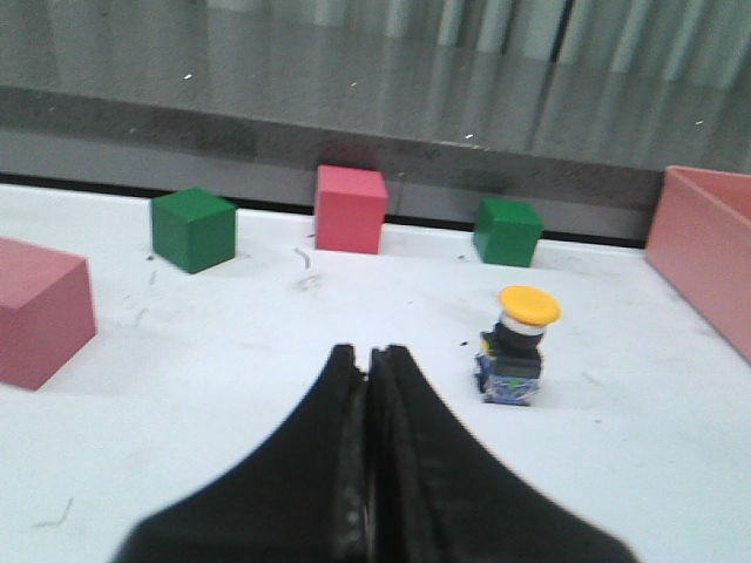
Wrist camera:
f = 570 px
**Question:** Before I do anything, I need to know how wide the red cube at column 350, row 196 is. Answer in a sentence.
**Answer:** The span of the red cube at column 350, row 196 from edge to edge is 59 millimetres.

